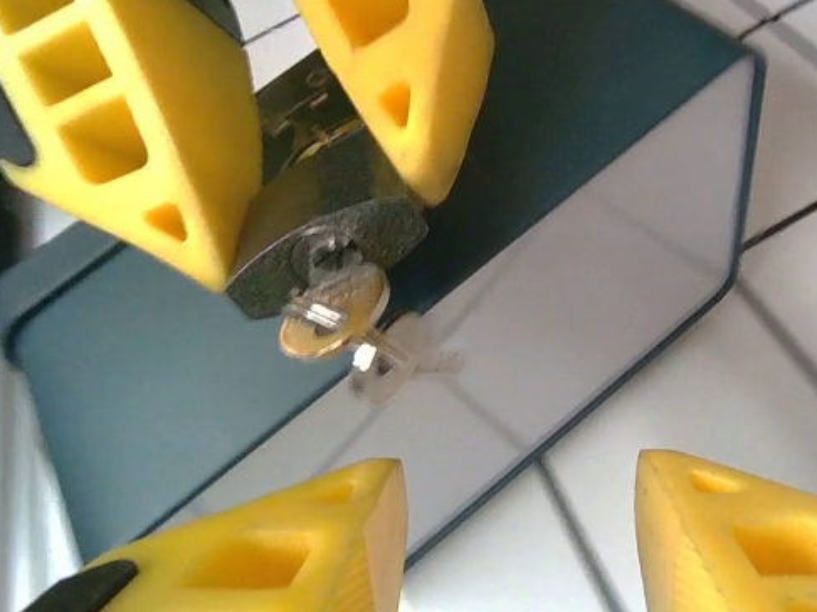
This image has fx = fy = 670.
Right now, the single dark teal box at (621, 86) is 9.2 cm from the gripper tips.
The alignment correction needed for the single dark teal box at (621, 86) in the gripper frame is 2.4 cm right and 3.8 cm up.
